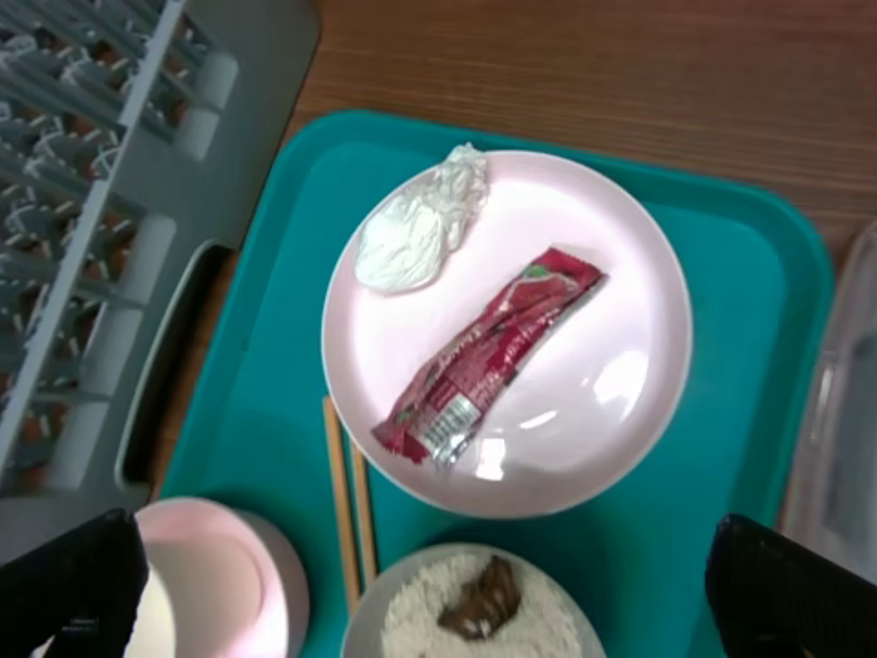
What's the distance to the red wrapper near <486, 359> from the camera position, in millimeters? From where the picture was taken, the red wrapper near <486, 359> is about 296 millimeters away.
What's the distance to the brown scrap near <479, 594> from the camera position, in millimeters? From where the picture was taken, the brown scrap near <479, 594> is about 269 millimeters away.
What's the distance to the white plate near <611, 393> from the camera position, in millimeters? From where the picture was taken, the white plate near <611, 393> is about 287 millimeters away.
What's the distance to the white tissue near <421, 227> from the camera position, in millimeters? From where the picture was taken, the white tissue near <421, 227> is about 300 millimeters away.
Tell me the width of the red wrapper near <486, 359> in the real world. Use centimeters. The red wrapper near <486, 359> is roughly 3.5 centimeters across.
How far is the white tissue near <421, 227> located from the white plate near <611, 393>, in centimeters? The distance from the white tissue near <421, 227> to the white plate near <611, 393> is 12.4 centimeters.
